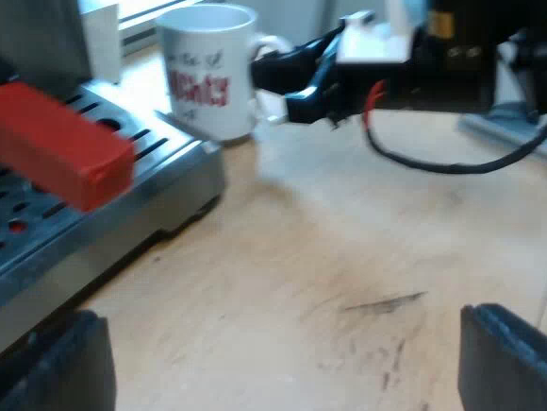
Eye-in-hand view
Range to the bench located at column 345, row 247?

43.4 cm

Let me know the depth of the espresso machine located at column 15, row 19.

37.8 cm

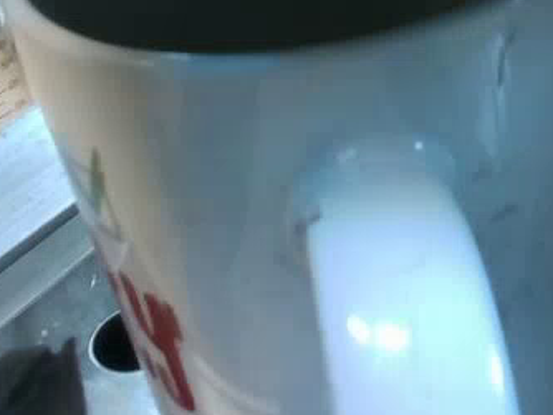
Range to the spot at pixel column 355, row 161?

10.2 cm

Let me know the depth of the spot at pixel column 209, row 138.

10.3 cm

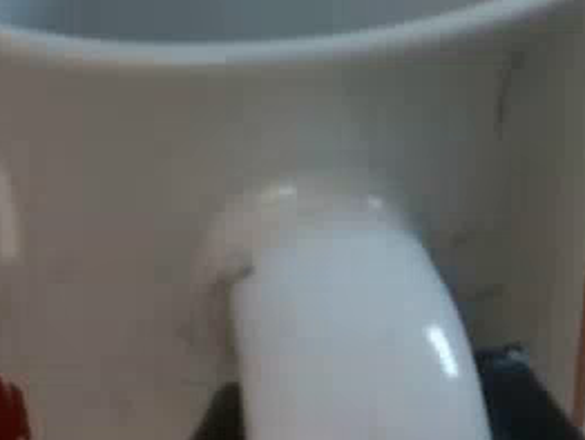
Range to the white mug located at column 244, row 52?

10.4 cm

Let me know the depth of the spot at pixel column 161, row 186.

10.9 cm

